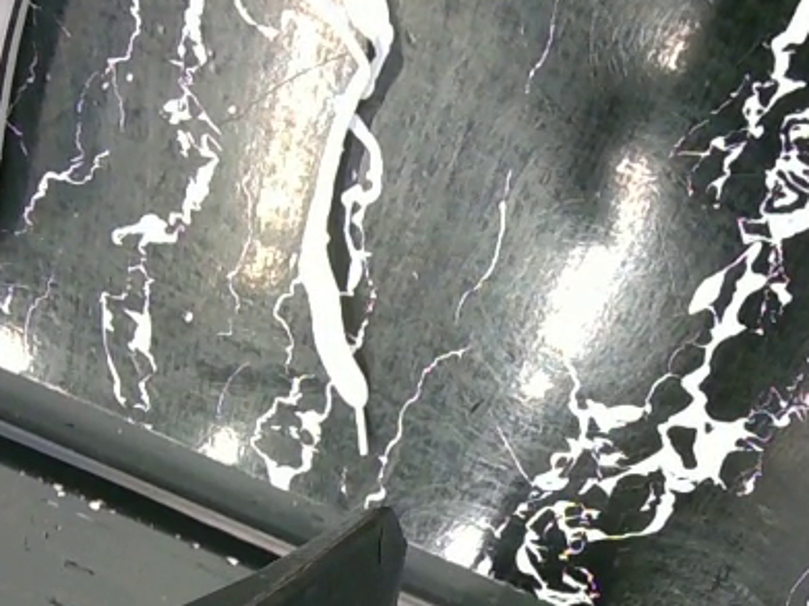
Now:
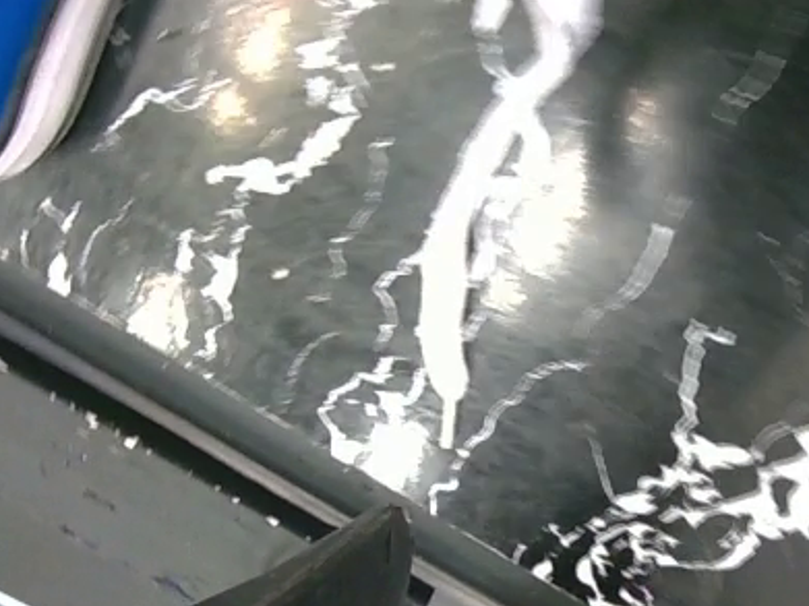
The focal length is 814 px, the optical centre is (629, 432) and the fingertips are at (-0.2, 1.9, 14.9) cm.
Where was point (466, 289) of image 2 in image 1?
[343, 299]
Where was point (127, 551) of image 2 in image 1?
out of view
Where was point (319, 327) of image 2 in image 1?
[232, 361]
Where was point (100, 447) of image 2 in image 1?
[70, 515]
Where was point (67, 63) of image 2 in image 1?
out of view
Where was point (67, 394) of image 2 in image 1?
[34, 468]
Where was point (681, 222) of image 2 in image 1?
[516, 195]
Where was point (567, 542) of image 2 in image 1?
[499, 533]
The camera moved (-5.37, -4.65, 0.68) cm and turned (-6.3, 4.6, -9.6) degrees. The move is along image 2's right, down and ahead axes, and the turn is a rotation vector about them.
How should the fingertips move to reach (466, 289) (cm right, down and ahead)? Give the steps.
Match in image 1: (343, 299)
Lens distortion: small
Without the rotation = (343, 299) rotated by (6.3, -4.6, 9.6) degrees = (294, 145)
Disparity in x = 294 − 466 = -172 px
Pixels from centre = 294 − 629 = -335 px
Depth = (focal length × move right − pixels from centre × move ahead) ÷ disparity = (814 × (-5.37) − (-335) × 0.68) ÷ (-172) = (-4371.18 − (-227.8)) ÷ (-172) = -4143.38 ÷ (-172) = 24.1 cm
Right of the camera = (x − centre x) × depth ÷ focal length = (466 − 629) × 24.1 ÷ 814 = -4.8 cm
Down from the camera = (y − centre y) × depth ÷ focal length = (289 − 432) × 24.1 ÷ 814 = -4.2 cm
From the fingertips = (right, down, depth) − fingertips = (-4.8, -4.2, 24.1) − (-0.2, 1.9, 14.9) = (-4.6, -6.1, 9.2) cm
If I closed now, would that point be between the fingertips? no
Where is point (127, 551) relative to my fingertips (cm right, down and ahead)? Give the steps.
Match in image 1: out of view, so can't triangulate
Depth by eye ≈ 32.2 cm
Right of the camera ≈ -20.1 cm
Down from the camera ≈ 4.8 cm
From the fingertips = (right, down, depth) − fingertips = (-20.1, 4.8, 32.2) − (-0.2, 1.9, 14.9) = (-19.9, 2.9, 17.3) cm
If I closed now, would that point be between the fingertips? no
